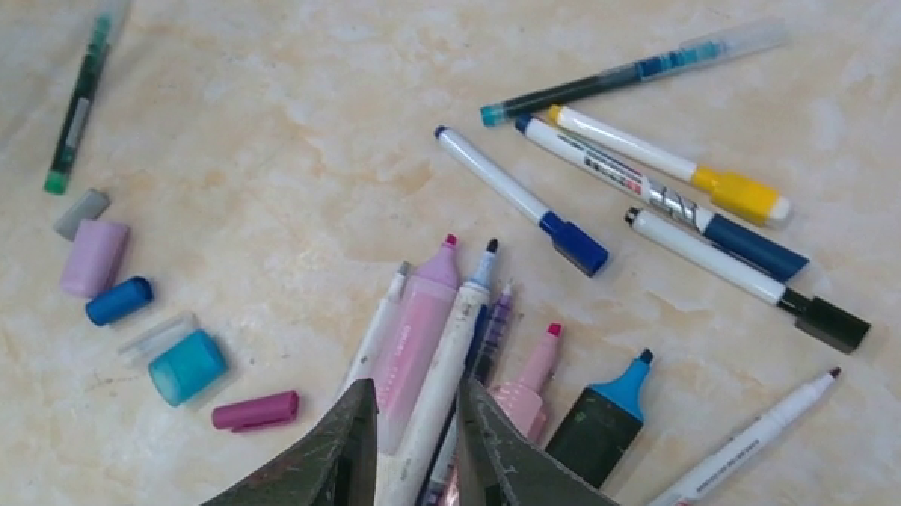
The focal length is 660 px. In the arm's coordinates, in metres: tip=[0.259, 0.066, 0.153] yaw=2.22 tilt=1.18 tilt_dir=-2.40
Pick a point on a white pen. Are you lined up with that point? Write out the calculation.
White pen: at (720, 464)
Spot straight below the gripper: (493, 449)
Error right in the picture ≈ 0.091 m
Error up in the picture ≈ -0.008 m
Picture right, in the arm's axes = (cos(yaw), sin(yaw)) = (cos(2.22), sin(2.22)) = (-0.605, 0.797)
Picture up, in the arm's axes = (-sin(yaw), cos(yaw)) = (-0.797, -0.605)
Move = error right × picture right + error up × picture up = 0.091 × (-0.605, 0.797) + (-0.008) × (-0.797, -0.605) = (-0.049, 0.077) m
Target = tip + move = (0.259, 0.066) + (-0.049, 0.077) = (0.210, 0.143) m
Length of the move = √((-0.049)² + 0.077²) = 0.091 m
Lined up (within 0.02 m)? 0.091 ≥ 0.02, so no
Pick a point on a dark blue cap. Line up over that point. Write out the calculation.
Dark blue cap: at (578, 248)
Spot straight below the gripper: (493, 449)
Error right in the picture ≈ 0.041 m
Error up in the picture ≈ 0.083 m
Picture right, in the arm's axes = (cos(yaw), sin(yaw)) = (cos(2.22), sin(2.22)) = (-0.605, 0.797)
Picture up, in the arm's axes = (-sin(yaw), cos(yaw)) = (-0.797, -0.605)
Move = error right × picture right + error up × picture up = 0.041 × (-0.605, 0.797) + 0.083 × (-0.797, -0.605) = (-0.091, -0.018) m
Target = tip + move = (0.259, 0.066) + (-0.091, -0.018) = (0.168, 0.048) m
Length of the move = √((-0.091)² + (-0.018)²) = 0.093 m
Already lined up (within 0.02 m)? 0.093 ≥ 0.02, so no
